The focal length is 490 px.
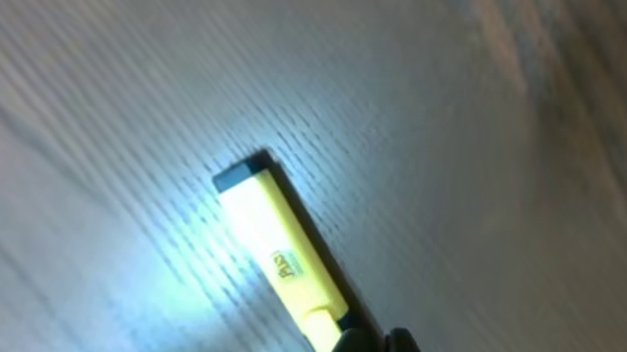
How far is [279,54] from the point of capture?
0.21 m

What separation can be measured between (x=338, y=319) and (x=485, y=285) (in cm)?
6.9

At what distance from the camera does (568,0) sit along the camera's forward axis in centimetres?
18.0

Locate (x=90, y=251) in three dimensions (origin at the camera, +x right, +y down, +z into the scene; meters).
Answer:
(-0.111, 0.038, 0.258)

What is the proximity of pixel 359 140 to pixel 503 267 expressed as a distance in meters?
0.09

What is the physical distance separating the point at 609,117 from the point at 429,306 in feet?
0.37

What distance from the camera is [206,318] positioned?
250 millimetres

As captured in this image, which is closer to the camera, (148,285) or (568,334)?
(568,334)

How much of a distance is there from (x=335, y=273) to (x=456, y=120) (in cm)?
9.0

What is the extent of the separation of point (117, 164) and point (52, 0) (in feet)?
0.26

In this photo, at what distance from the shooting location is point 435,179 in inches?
8.16

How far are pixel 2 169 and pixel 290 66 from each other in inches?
6.24

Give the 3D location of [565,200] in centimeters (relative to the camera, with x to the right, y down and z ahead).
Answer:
(10.7, 1.1, 19.5)

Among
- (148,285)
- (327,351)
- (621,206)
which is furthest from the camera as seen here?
(148,285)

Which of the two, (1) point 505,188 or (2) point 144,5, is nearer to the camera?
(1) point 505,188

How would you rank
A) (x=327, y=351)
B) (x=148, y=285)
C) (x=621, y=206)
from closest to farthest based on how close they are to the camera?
(x=621, y=206) < (x=327, y=351) < (x=148, y=285)

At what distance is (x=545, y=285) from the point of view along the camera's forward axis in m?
0.20

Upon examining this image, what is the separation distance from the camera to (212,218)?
0.24 meters

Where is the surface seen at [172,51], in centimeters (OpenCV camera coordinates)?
(-6.1, -5.5, 22.4)

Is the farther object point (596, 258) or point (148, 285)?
point (148, 285)

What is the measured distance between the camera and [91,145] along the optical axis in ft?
0.80

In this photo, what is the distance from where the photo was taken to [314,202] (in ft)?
0.73

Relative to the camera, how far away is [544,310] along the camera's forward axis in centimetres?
20.7
